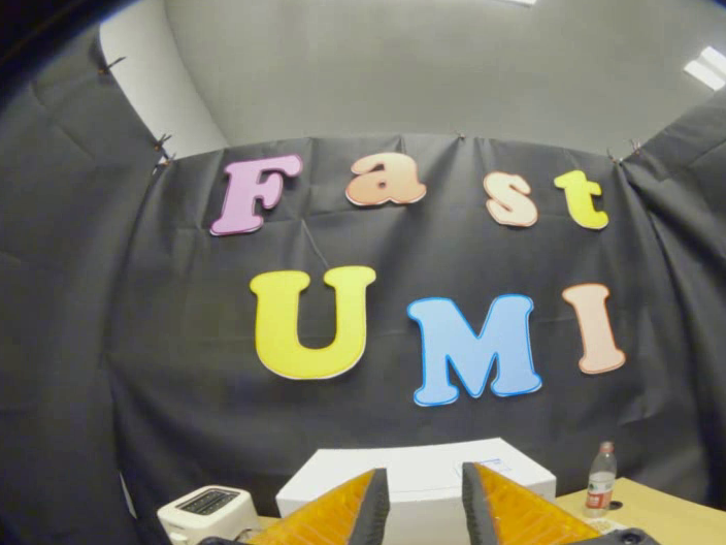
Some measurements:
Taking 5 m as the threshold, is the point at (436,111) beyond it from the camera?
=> No.
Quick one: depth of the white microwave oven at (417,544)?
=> The depth of the white microwave oven at (417,544) is 0.316 m.
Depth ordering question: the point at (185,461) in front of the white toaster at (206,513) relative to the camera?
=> No.
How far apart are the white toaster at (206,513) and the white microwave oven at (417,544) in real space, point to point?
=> Straight-line distance, the white toaster at (206,513) to the white microwave oven at (417,544): 0.407 m.
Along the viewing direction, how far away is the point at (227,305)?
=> The range from the camera to the point at (227,305) is 0.887 m.
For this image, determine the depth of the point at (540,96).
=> The distance between the lens and the point at (540,96) is 2.017 m.
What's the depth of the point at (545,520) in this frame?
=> The point at (545,520) sits 0.066 m from the camera.
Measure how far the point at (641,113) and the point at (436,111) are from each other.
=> The point at (641,113) and the point at (436,111) sit about 1.845 m from each other.
